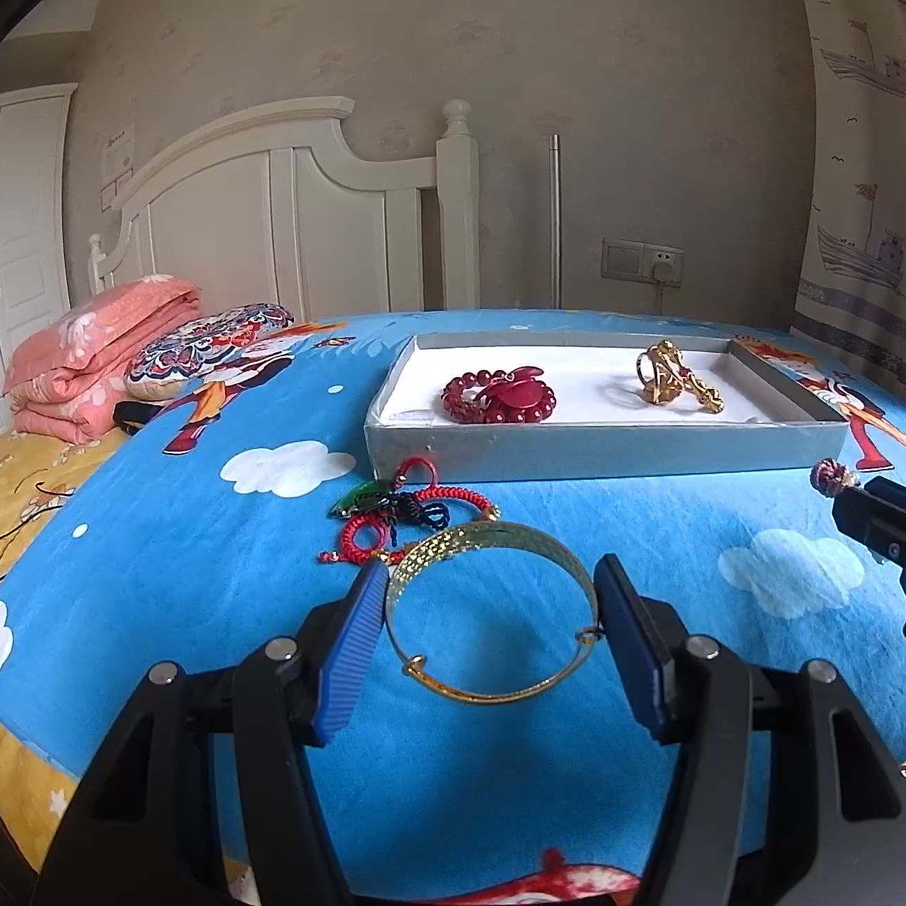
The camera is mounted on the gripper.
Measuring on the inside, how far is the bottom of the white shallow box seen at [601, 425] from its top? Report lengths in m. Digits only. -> 0.030
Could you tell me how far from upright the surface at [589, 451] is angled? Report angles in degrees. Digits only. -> 5
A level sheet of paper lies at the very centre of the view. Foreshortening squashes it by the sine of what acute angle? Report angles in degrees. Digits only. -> 31
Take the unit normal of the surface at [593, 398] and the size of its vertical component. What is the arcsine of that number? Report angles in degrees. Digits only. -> 89
